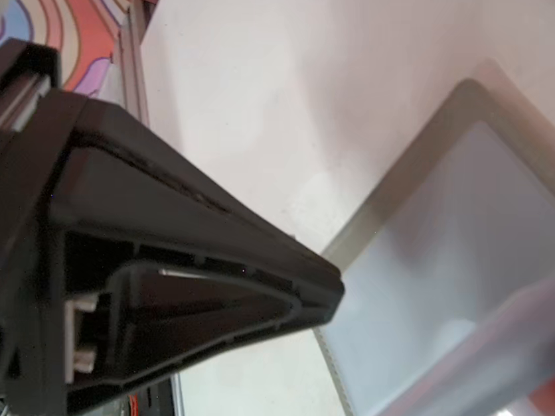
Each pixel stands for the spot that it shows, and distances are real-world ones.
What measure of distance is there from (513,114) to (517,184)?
0.020 metres

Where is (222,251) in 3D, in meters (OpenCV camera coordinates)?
(-0.013, 0.010, 0.103)

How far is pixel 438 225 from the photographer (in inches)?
5.70

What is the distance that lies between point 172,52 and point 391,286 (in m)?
0.283

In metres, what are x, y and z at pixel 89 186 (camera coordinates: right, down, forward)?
(-0.037, -0.004, 0.089)

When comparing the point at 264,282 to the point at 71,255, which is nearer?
the point at 71,255

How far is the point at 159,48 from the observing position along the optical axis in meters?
0.389

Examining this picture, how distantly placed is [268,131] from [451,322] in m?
0.138

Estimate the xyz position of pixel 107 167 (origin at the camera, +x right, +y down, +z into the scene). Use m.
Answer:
(-0.036, -0.008, 0.095)

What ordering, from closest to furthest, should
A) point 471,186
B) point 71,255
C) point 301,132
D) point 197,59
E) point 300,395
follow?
point 71,255
point 471,186
point 300,395
point 301,132
point 197,59

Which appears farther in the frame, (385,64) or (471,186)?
(385,64)

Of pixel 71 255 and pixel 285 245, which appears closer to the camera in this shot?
pixel 71 255

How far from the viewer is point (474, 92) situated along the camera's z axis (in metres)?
0.141

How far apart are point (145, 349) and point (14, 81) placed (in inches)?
2.95

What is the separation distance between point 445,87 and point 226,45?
0.172 metres

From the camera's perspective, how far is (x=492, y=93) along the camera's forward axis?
5.39 inches

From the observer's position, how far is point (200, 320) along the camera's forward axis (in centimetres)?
12.7

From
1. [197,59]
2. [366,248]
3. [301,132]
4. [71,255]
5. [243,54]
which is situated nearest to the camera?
[71,255]

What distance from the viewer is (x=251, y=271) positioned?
11.3cm

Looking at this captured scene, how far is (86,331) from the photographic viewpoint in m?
0.111

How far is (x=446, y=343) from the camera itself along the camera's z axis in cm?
13.2

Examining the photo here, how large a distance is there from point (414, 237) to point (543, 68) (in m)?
0.060

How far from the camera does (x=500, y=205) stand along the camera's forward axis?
0.424 ft
